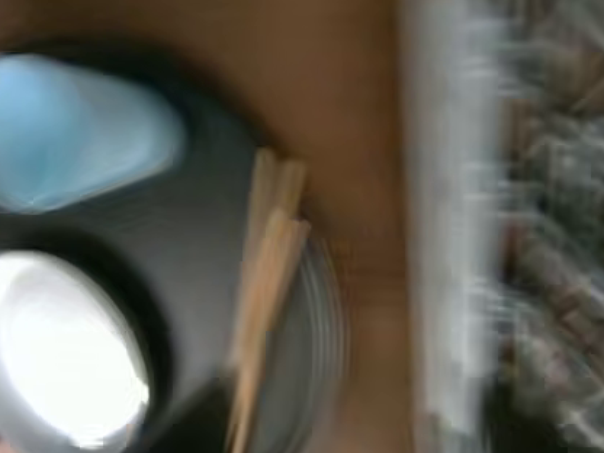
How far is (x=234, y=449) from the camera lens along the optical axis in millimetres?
356

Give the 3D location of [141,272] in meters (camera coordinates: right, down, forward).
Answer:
(-0.115, 0.033, 0.357)

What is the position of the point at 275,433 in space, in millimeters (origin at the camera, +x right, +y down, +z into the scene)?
(-18, 147, 340)

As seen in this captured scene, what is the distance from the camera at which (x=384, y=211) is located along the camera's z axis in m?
0.277

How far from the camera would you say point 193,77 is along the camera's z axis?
0.309 metres

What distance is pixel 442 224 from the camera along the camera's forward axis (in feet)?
0.865

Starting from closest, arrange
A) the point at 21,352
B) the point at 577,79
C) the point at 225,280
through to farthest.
1. the point at 577,79
2. the point at 225,280
3. the point at 21,352

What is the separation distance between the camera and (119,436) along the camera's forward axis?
0.397 m

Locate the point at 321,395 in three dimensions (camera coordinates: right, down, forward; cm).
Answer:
(1.4, 11.4, 31.9)

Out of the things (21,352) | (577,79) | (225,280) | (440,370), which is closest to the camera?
(577,79)

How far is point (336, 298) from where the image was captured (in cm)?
30.0

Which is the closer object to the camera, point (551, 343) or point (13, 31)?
point (551, 343)

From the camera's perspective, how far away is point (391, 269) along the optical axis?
0.927ft

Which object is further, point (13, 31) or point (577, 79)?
point (13, 31)

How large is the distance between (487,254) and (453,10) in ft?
0.423

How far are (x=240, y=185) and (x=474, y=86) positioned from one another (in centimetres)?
15.5

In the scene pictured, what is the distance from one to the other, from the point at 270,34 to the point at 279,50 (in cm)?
1.1

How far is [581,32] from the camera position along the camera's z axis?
20.7 cm

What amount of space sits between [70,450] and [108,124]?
0.304 meters

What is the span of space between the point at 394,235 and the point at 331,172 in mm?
54

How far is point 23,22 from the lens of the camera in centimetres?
35.4

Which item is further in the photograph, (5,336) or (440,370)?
(5,336)

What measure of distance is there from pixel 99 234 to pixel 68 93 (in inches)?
5.72
